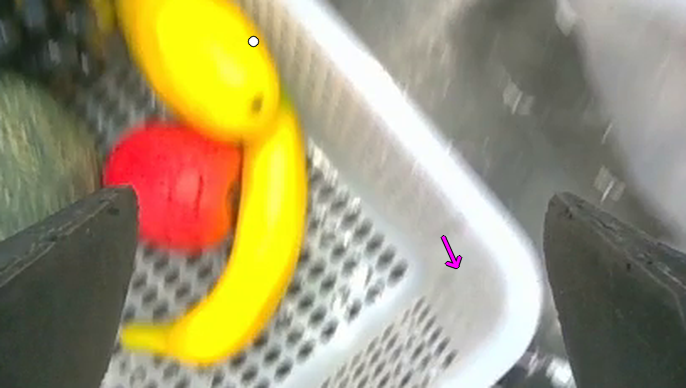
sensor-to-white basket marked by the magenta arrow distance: 0.311 m
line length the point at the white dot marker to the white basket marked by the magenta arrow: 0.133 m
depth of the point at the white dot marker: 0.324 m
